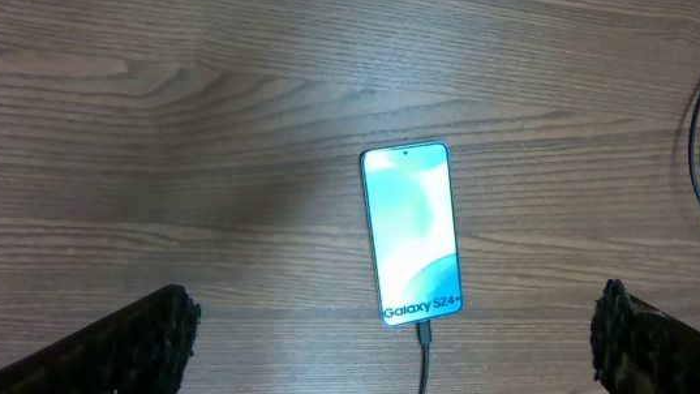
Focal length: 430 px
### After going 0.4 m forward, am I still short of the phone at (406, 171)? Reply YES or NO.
NO

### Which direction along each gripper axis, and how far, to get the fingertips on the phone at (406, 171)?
right 0.006 m; down 0.095 m; forward 0.249 m

